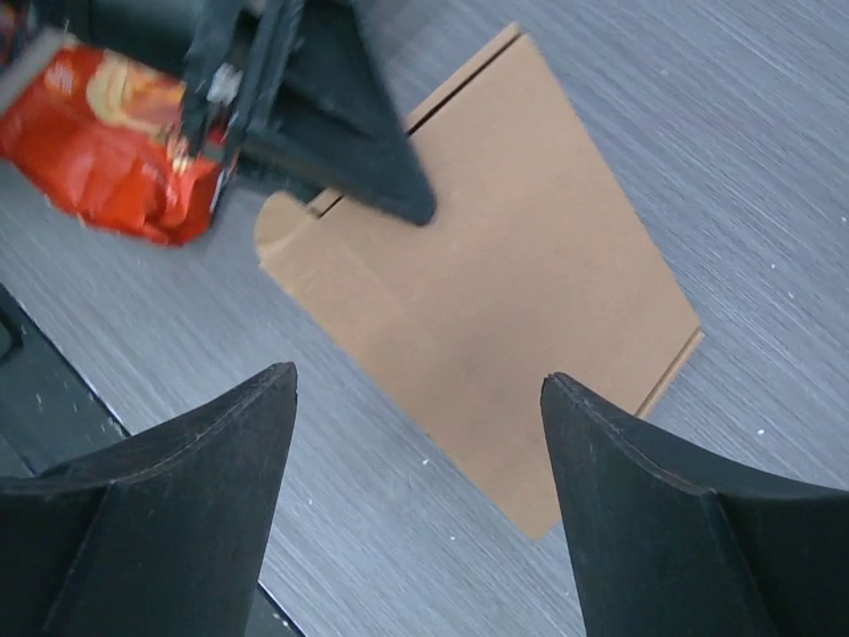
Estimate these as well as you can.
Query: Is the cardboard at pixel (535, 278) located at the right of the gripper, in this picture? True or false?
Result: true
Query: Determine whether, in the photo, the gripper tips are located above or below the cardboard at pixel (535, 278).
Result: below
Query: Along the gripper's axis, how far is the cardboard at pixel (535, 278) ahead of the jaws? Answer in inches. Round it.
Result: 4 in
